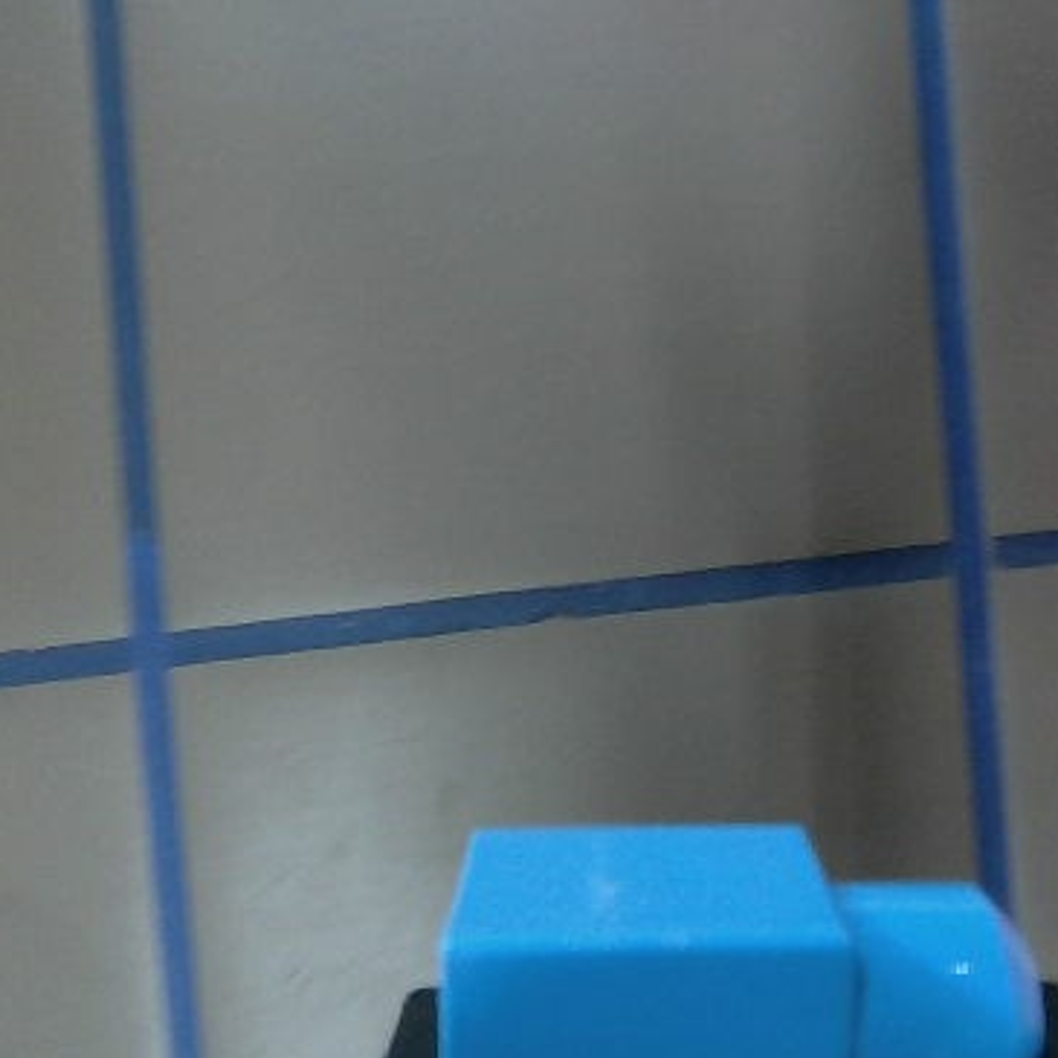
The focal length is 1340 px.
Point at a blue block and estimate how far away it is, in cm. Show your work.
Location: (647, 978)
Edges: (442, 1039), (850, 1039)
Size in pixels = 850 - 442 = 408 px
True size ≈ 3.7 cm
Distance from the camera = focal length · true size / size in pixels = 1340 · 3.7 / 408 = 12.2 cm
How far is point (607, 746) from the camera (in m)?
0.399
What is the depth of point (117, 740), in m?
0.398
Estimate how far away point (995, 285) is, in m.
0.397
